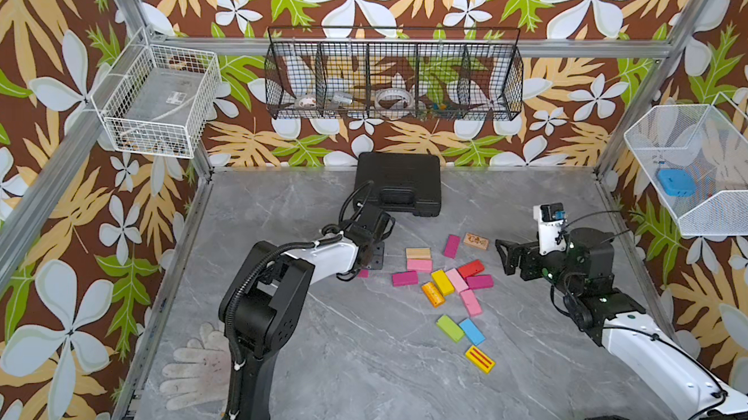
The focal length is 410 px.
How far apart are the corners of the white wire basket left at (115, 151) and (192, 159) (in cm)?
14.3
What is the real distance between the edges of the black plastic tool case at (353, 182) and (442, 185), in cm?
24.4
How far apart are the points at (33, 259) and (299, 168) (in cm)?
70.7
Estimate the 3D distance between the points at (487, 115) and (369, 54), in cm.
36.9
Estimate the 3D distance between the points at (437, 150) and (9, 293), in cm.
98.0
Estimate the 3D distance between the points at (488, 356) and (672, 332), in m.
0.467
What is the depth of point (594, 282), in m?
0.649
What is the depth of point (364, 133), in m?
1.170
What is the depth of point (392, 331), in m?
0.922
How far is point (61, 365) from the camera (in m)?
0.705
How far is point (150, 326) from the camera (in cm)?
97.5
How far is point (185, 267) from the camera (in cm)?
103.3
